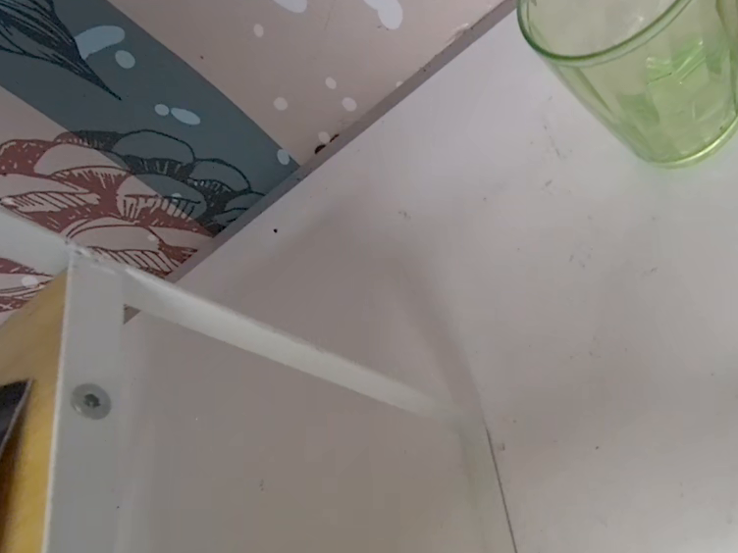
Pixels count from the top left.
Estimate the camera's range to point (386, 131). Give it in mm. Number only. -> 415
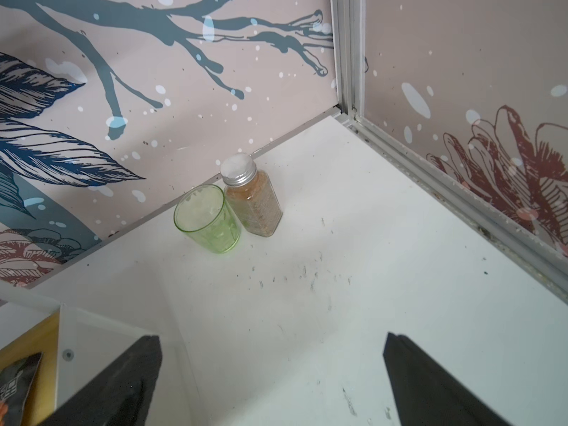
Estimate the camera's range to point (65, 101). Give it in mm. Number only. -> 337
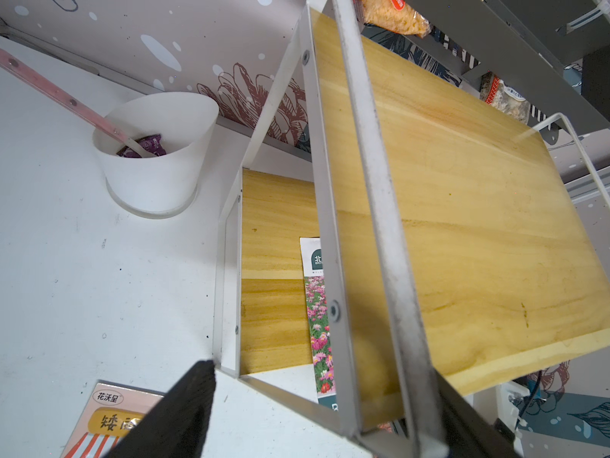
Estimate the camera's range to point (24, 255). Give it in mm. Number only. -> 314
